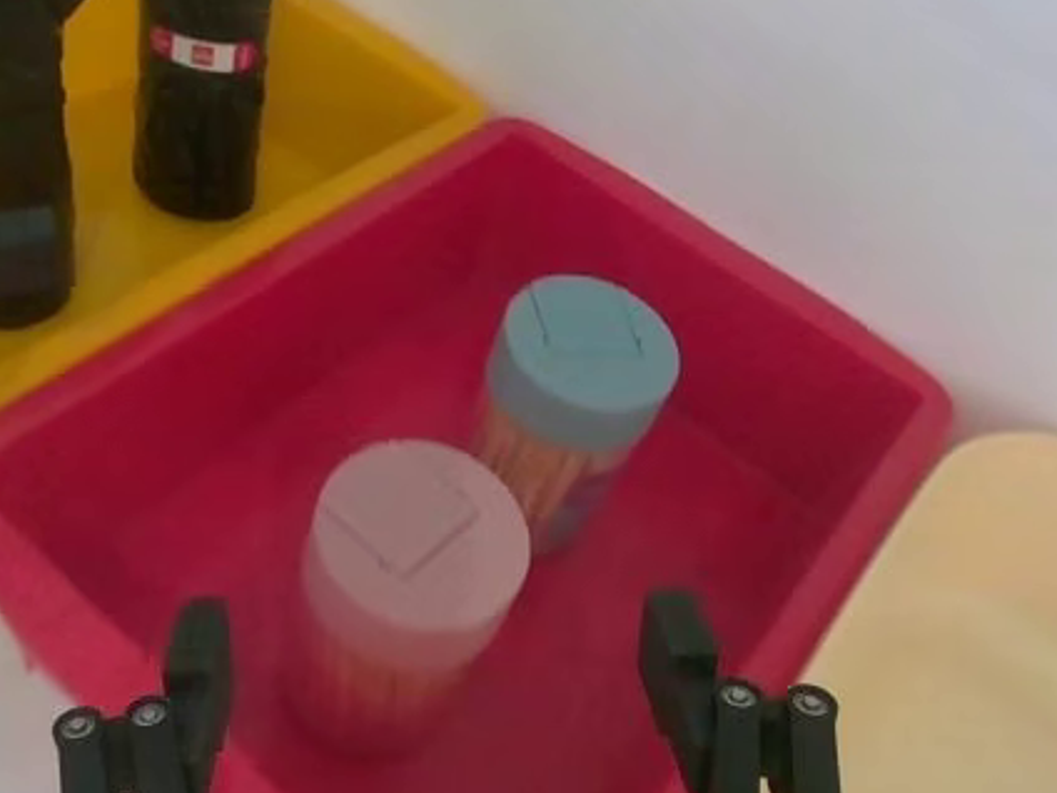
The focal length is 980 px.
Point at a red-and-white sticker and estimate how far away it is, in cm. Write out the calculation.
Pixel: (185, 51)
Edge pixels: (154, 44), (257, 62)
Apparent size = sqrt((257 - 154)^2 + (62 - 44)^2) = 105 px
True size: about 3.4 cm
Distance = focal length * true size / apparent size = 980 * 3.4 / 105 = 31.7 cm
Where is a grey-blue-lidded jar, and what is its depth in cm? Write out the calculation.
Pixel: (584, 362)
Edge pixels: (490, 359), (629, 452)
Apparent size = sqrt((629 - 490)^2 + (452 - 359)^2) = 167 px
True size: about 4.5 cm
Distance = focal length * true size / apparent size = 980 * 4.5 / 167 = 26.4 cm
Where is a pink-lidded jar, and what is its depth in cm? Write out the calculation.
Pixel: (415, 569)
Edge pixels: (304, 551), (487, 643)
Apparent size = sqrt((487 - 304)^2 + (643 - 551)^2) = 205 px
True size: about 4.4 cm
Distance = focal length * true size / apparent size = 980 * 4.4 / 205 = 21.0 cm
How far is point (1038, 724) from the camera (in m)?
0.297
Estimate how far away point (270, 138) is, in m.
0.406
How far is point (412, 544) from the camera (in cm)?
21.3
